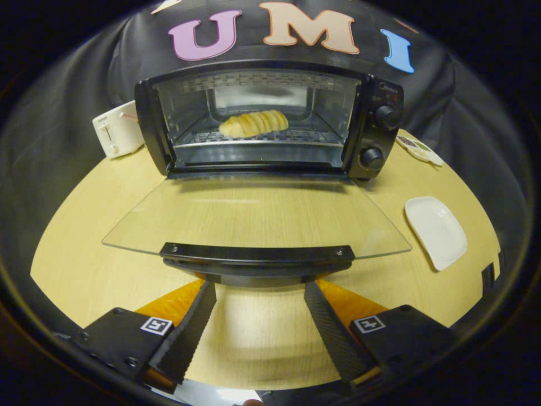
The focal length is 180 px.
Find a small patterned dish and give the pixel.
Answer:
(418, 150)

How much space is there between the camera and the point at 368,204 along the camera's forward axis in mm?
252

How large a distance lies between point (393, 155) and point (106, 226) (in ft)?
2.130

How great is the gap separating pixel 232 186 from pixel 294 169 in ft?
0.315

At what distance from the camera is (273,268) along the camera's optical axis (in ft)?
0.387

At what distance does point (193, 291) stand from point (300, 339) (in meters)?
0.111

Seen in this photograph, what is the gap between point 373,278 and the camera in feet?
0.551

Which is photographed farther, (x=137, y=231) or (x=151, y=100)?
(x=137, y=231)

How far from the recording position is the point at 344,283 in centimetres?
16.7

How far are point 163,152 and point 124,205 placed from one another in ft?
0.444

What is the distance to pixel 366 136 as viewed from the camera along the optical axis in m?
0.207

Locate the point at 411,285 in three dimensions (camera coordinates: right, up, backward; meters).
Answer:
(0.175, -0.113, -0.153)

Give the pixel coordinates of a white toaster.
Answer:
(118, 128)

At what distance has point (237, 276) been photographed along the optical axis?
116mm

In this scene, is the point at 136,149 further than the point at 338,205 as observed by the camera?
Yes

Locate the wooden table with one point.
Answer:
(86,247)

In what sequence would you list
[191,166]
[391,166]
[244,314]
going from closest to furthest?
[244,314] → [191,166] → [391,166]

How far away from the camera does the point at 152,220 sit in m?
0.223

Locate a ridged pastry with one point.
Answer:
(254,124)

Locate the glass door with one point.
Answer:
(257,217)

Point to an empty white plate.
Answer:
[435,231]

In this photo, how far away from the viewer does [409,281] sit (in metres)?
0.159

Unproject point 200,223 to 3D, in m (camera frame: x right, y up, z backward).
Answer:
(-0.088, -0.029, -0.222)
